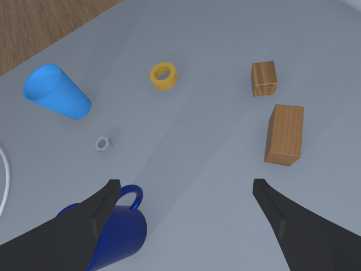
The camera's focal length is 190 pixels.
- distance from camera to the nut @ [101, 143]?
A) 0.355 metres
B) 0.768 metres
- A
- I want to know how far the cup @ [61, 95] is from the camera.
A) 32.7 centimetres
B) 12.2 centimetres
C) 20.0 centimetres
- A
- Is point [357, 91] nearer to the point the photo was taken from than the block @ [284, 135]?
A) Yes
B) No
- B
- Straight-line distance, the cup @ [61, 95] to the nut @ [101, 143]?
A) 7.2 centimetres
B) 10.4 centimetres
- B
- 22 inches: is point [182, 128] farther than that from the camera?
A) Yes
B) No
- B
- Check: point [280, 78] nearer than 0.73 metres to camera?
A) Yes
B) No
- A
